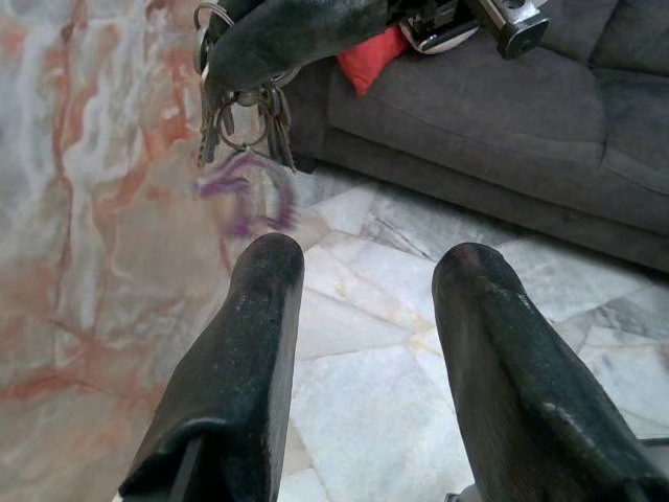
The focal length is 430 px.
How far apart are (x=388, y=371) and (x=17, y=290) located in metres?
0.761

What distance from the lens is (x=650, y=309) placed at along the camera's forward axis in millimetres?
1189

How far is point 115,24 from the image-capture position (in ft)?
1.118

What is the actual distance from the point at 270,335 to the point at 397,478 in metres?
0.864

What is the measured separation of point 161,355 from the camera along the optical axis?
1.829ft

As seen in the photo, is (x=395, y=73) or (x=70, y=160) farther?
(x=395, y=73)

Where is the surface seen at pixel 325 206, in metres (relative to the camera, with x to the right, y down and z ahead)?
(-0.033, -0.143, 1.270)

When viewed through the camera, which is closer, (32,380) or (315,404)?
(32,380)

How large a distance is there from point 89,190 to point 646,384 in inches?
48.67

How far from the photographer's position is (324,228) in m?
1.214

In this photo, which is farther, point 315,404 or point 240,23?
point 315,404

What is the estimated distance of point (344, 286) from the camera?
109.1cm

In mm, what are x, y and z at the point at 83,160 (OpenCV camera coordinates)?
(-210, -78, 348)

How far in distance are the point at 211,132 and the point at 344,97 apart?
3.221 ft

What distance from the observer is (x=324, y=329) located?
1.005 metres

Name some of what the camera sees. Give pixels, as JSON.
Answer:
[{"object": "grey fabric sofa", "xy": [522, 116]}]

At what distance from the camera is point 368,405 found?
35.30 inches

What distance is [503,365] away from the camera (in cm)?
6.5
